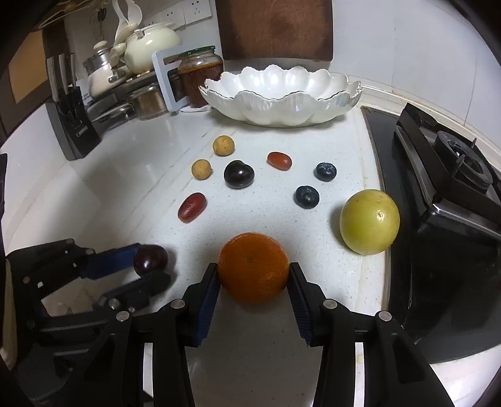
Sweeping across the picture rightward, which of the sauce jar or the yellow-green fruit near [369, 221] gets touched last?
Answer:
The yellow-green fruit
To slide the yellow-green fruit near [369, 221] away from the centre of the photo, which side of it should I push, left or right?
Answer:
Left
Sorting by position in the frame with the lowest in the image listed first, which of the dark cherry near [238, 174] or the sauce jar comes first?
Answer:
The dark cherry
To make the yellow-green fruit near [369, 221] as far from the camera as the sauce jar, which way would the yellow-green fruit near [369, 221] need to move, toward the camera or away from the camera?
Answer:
Away from the camera
